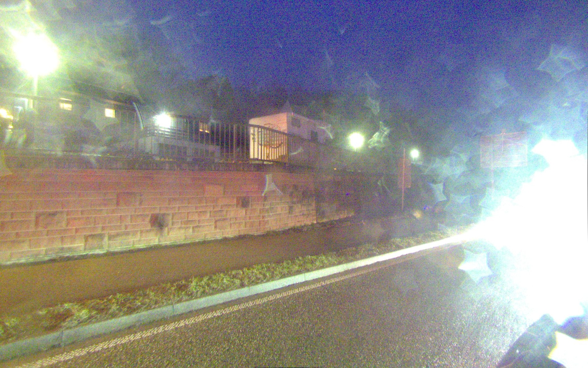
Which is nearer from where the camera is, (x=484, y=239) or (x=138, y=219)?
(x=138, y=219)

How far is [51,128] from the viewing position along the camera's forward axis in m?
26.8

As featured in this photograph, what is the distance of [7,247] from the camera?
191 inches

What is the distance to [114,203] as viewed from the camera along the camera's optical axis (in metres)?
5.84

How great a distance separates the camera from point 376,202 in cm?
1693

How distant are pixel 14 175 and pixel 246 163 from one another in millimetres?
4343

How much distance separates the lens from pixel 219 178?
285 inches

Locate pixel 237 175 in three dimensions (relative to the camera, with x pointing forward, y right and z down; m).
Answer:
(7.54, -1.30, -0.11)

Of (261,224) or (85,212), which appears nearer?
(85,212)

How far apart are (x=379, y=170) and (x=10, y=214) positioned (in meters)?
17.4

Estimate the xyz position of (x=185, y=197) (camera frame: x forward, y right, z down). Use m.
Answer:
(6.68, -2.30, 0.35)

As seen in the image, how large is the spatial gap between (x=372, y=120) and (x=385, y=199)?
166 ft

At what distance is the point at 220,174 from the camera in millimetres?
7228

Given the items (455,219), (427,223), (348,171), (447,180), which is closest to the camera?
(427,223)

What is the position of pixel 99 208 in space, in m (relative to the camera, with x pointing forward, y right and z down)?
(5.66, -3.54, 0.51)

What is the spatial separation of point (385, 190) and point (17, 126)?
2013 centimetres

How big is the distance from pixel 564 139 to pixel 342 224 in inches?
2461

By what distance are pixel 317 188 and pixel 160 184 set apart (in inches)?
227

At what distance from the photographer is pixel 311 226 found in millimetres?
9214

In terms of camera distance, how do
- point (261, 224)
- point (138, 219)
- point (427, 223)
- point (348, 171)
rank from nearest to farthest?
point (138, 219) < point (261, 224) < point (427, 223) < point (348, 171)

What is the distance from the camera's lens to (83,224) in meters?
5.51

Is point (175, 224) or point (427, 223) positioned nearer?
point (175, 224)

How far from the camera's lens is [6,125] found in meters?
15.2
